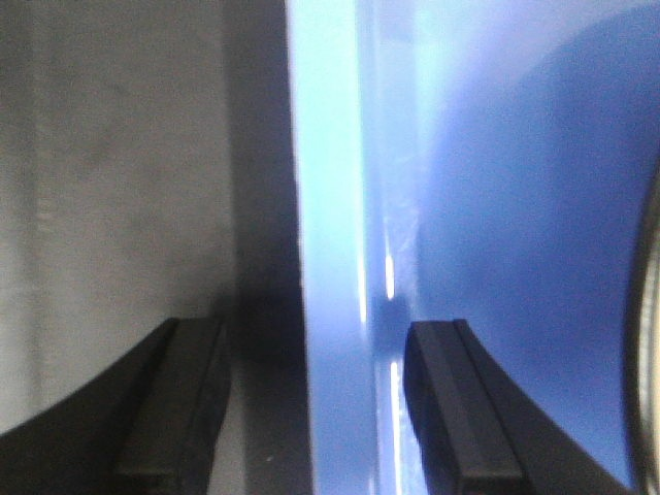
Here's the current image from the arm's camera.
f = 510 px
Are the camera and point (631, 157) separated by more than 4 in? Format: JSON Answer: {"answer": true}
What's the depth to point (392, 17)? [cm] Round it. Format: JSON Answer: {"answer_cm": 14}
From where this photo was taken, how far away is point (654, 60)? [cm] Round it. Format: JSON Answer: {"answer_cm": 13}
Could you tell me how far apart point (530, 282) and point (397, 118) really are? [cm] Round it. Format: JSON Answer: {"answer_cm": 6}
